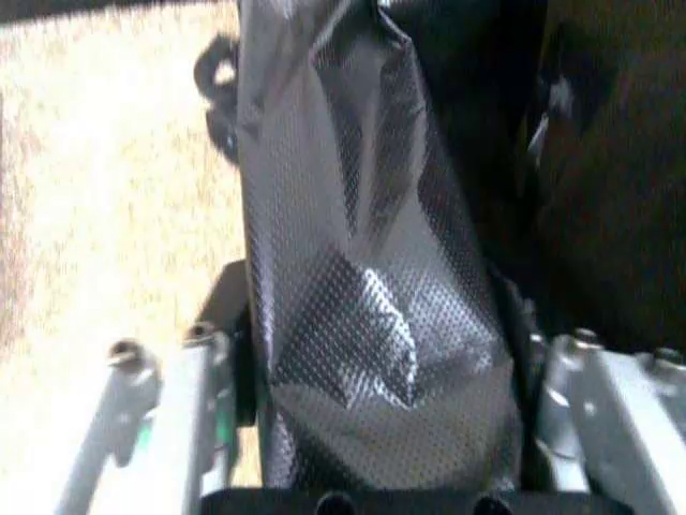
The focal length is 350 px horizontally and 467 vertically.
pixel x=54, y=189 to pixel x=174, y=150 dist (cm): 11.3
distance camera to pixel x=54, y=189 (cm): 33.0
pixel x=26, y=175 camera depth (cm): 32.9
